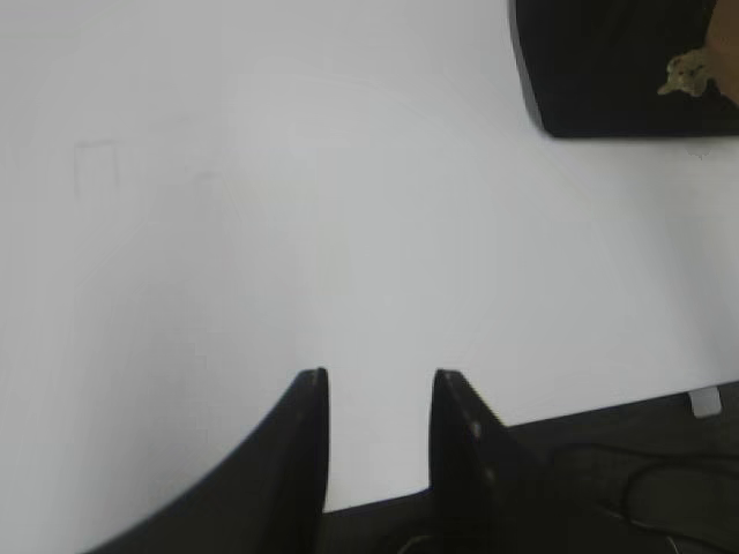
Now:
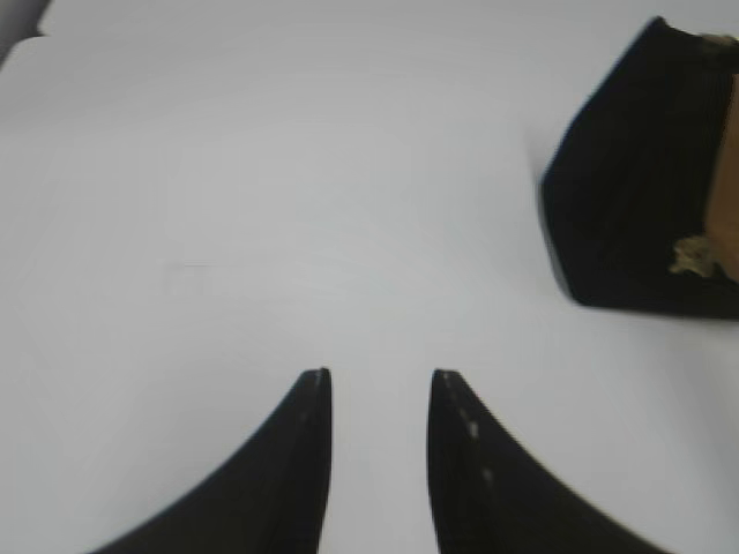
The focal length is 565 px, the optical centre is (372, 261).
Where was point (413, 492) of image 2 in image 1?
[373, 420]
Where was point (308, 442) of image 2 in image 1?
on the gripper
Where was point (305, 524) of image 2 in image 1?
on the gripper
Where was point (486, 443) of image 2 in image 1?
on the gripper
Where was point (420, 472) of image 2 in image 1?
[379, 397]
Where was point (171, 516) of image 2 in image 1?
on the gripper
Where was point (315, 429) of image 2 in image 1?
on the gripper
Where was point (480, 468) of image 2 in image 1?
on the gripper
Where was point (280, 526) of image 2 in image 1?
on the gripper
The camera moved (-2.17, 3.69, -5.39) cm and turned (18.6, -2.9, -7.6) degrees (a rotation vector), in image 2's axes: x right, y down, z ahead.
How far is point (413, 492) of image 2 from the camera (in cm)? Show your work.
Same point in image 1: (373, 420)
Lens distortion: small
Without the rotation = (373, 420) rotated by (-18.6, 2.9, 7.6) degrees = (366, 647)
Shift in y = 647 − 492 = 155 px
Pixels from centre = 647 − 261 = 386 px
Depth = (focal length × move down − pixels from centre × move ahead) ÷ shift = (565 × 3.69 − 386 × (-5.39)) ÷ 155 = (2084.85 − (-2080.54)) ÷ 155 = 4165.39 ÷ 155 = 26.9 cm
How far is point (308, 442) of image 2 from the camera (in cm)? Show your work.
Same point in image 1: it moves with the camera, so can't triangulate
Depth ≈ 8.8 cm
